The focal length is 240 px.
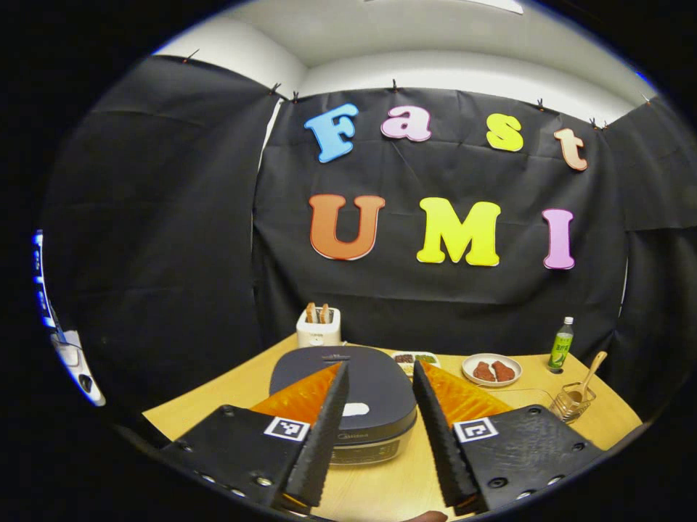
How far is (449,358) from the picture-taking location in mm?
683

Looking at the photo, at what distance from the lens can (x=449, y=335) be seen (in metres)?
0.843

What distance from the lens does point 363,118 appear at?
0.927 meters

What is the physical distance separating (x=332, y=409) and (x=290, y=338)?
84.3 centimetres

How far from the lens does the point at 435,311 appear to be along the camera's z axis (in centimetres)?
85.9

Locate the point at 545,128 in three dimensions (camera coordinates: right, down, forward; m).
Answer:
(0.945, -0.799, 0.659)

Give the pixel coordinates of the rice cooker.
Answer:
(356,391)

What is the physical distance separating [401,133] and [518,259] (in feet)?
2.630

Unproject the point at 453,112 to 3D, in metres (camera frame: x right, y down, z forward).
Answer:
(0.454, -0.822, 0.806)

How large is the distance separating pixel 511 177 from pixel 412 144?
467 millimetres

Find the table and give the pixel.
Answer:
(609,423)

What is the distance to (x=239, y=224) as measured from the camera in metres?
0.982

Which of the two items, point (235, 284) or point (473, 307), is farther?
point (235, 284)

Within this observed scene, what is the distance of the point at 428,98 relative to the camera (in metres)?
0.831

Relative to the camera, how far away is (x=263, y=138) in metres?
0.998

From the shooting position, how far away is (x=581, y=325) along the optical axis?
0.588m

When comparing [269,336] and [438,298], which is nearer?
[438,298]

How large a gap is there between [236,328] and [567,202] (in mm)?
1671
